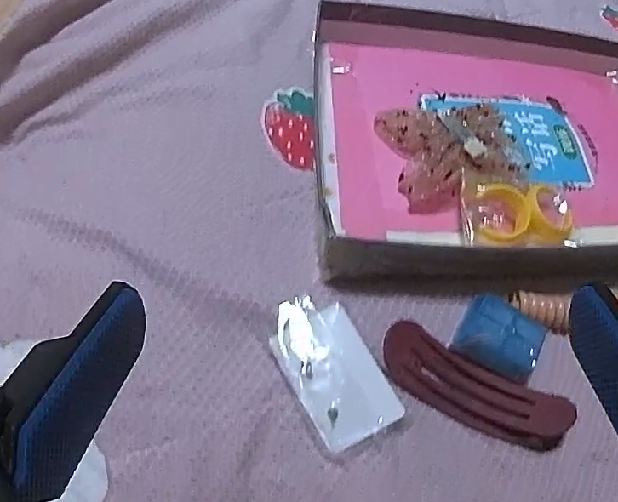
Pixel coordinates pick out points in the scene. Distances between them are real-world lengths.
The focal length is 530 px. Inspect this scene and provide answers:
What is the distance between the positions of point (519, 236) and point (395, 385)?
0.113 metres

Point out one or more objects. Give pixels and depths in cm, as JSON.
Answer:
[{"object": "lilac blanket", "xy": [100, 157], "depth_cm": 31.1}, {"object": "speckled bow clip", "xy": [444, 149], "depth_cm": 30.7}, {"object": "maroon snap clip", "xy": [483, 383], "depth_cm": 25.5}]

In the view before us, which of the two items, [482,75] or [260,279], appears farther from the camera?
[482,75]

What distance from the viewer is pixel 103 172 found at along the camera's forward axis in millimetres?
305

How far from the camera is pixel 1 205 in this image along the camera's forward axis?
0.927 feet

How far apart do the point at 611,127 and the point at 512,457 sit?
0.295m

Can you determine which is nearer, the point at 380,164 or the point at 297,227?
the point at 297,227

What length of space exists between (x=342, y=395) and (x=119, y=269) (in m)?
0.129

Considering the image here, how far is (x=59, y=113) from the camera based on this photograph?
0.326 m

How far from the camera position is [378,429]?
0.789 feet

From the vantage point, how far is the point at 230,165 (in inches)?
12.51

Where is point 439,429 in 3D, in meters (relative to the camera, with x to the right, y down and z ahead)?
(0.062, 0.090, 0.244)

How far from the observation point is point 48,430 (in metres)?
0.075

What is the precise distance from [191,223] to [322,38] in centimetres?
20.2

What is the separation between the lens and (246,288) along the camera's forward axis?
273 mm

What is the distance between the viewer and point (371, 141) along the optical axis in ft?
1.124

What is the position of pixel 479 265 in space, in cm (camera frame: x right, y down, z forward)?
(9.1, 0.9, 27.3)

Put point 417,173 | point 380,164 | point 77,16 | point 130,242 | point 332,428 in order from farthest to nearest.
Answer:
point 77,16, point 380,164, point 417,173, point 130,242, point 332,428
